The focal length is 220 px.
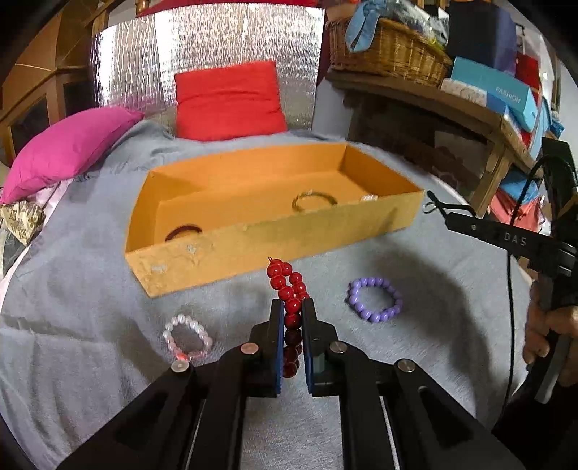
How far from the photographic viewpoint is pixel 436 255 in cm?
26.4

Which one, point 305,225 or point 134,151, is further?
point 134,151

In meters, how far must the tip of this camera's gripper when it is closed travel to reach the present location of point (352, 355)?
0.066

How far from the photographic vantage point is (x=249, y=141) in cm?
57.8

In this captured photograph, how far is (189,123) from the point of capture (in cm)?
61.0

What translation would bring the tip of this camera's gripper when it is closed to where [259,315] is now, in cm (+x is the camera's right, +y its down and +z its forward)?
(-2.7, 2.5, 6.0)

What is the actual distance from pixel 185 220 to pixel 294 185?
0.185m

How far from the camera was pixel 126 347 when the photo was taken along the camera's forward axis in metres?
0.150

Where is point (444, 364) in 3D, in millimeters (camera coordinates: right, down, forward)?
(147, 110, 151)

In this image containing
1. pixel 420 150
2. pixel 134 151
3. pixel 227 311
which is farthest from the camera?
pixel 420 150

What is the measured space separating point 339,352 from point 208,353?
13.4 centimetres

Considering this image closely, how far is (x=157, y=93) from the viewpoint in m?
0.618

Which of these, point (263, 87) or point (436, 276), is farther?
point (263, 87)

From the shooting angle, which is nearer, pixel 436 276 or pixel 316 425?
pixel 316 425

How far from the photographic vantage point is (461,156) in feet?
1.906

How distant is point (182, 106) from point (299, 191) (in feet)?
2.099

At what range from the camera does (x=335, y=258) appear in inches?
9.72

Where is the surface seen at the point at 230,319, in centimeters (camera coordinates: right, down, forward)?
(-5.2, 6.3, 18.6)

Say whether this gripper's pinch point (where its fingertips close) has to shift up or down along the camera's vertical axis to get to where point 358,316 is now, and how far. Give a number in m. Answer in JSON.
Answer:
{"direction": "down", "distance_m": 0.029}

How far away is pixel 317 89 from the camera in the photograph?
83.9 centimetres

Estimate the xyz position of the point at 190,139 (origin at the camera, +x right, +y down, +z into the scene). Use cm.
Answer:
(-32.1, -35.4, 60.8)

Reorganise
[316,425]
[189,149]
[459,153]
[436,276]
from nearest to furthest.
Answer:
[316,425] < [436,276] < [189,149] < [459,153]

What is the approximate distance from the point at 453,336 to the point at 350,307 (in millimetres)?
123

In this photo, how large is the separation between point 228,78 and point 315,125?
0.496 m

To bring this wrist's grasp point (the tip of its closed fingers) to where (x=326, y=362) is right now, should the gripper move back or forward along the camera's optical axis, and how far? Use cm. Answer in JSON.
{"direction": "back", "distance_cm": 6.1}

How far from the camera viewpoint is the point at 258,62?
65.4 cm

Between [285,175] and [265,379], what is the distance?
36.5 centimetres
